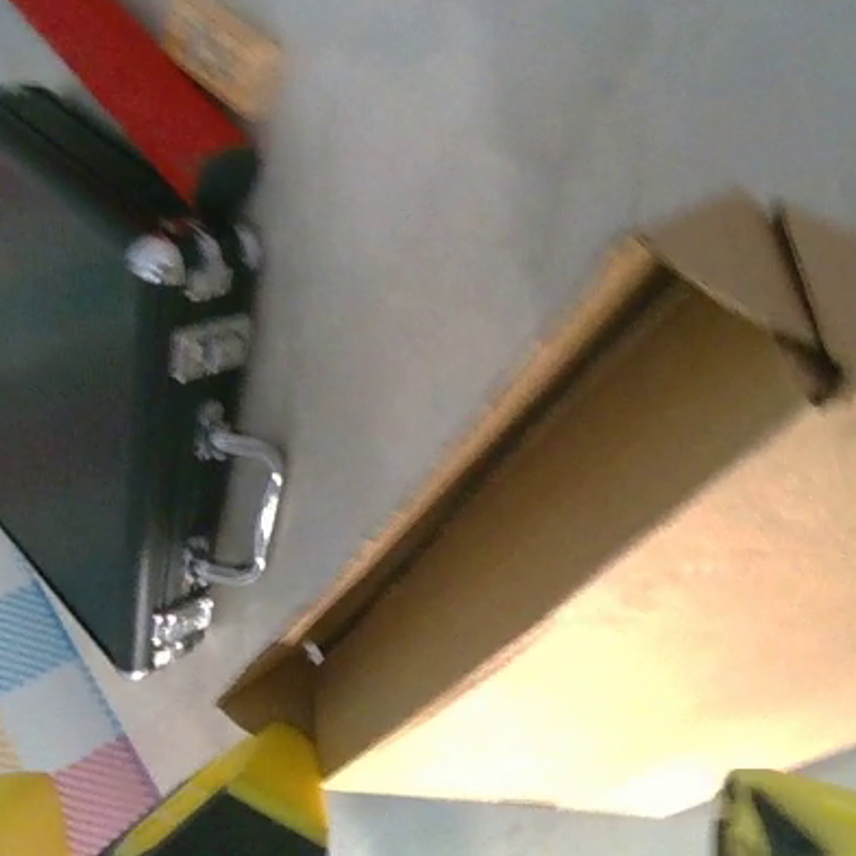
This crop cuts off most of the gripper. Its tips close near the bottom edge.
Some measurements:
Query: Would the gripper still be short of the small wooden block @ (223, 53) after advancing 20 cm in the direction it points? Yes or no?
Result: yes
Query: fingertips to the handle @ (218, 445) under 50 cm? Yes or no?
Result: yes
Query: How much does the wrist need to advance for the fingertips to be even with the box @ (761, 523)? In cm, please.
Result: about 6.0 cm
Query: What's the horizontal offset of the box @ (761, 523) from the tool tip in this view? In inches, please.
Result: right by 2.5 in
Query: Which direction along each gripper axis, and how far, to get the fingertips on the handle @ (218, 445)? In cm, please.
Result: left by 8.2 cm, down by 9.7 cm, forward by 33.1 cm
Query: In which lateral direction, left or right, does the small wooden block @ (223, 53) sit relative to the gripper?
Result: left
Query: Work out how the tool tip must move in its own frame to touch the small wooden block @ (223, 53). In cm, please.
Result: left by 6.7 cm, up by 8.0 cm, forward by 33.4 cm
